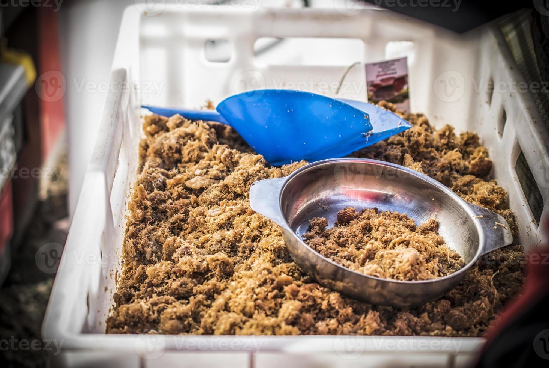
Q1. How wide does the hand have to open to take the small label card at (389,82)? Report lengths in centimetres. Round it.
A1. approx. 5 centimetres

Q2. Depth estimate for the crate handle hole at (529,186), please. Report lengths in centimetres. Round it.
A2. approx. 69 centimetres

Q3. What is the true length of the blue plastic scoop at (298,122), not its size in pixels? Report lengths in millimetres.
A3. approx. 238 millimetres

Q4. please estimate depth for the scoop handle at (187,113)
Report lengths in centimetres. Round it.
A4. approx. 74 centimetres

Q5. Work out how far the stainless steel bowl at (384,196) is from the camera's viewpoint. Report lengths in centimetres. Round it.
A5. approx. 65 centimetres

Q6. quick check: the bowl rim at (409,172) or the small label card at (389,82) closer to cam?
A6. the bowl rim

